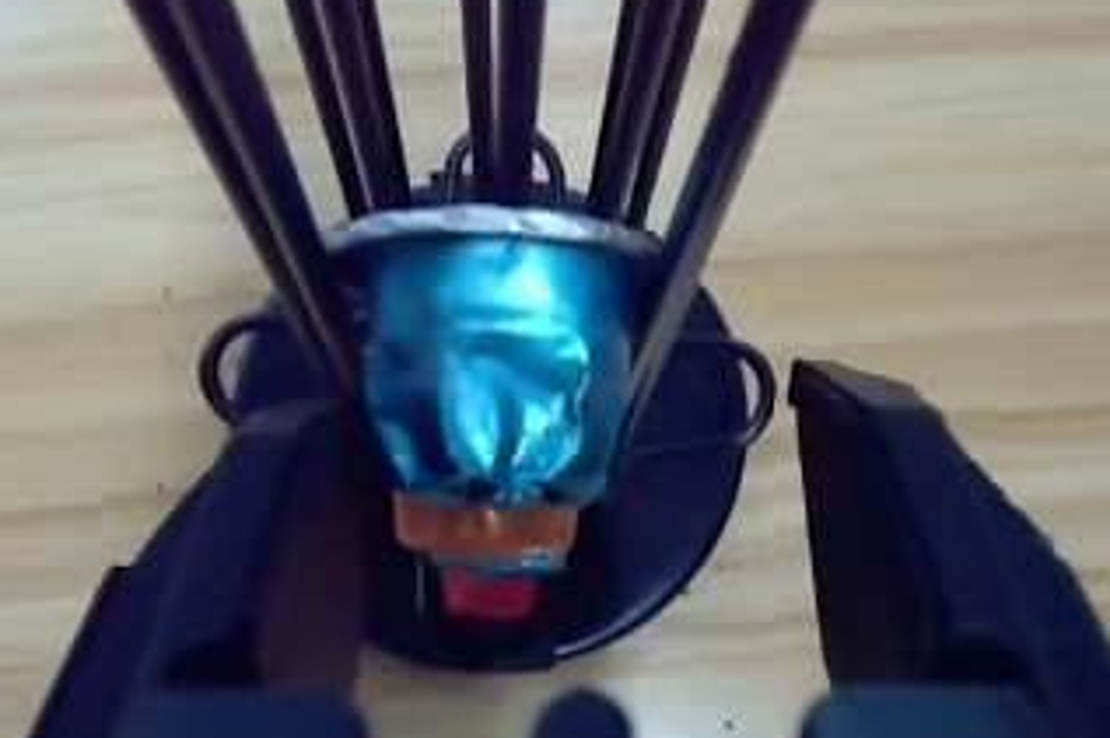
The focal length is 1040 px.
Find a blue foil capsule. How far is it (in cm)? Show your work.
Pixel: (498, 375)
Edge pixels: (495, 204), (495, 508)
Span in pixels = 508 - 204 = 304 px
Real span ≈ 3.0 cm
Distance from the camera = focal length · real span / span in pixels = 1040 · 3.0 / 304 = 10.3 cm
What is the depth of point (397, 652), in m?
0.208
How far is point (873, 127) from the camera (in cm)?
25.6
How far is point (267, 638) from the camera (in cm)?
8.3
